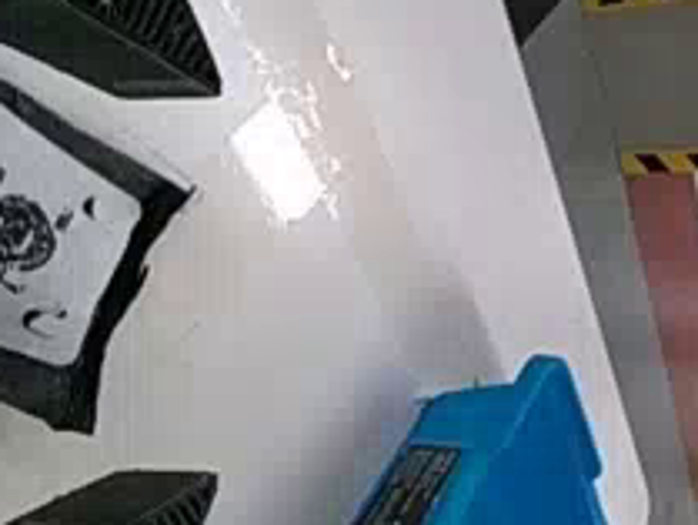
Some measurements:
What's the depth of pixel [385, 503] in this frame? Use centimeters.
35.6 centimeters
Depth to pixel [175, 295], please. Use centimeters.
29.8 centimeters
What's the z-distance of pixel [482, 305] from the camera? Use centimeters.
46.1 centimeters
Find the depth of pixel [576, 41]. Use centimeters.
223.8 centimeters
Is pixel [689, 265] set back farther from the camera than pixel [325, 198]? Yes or no?
Yes
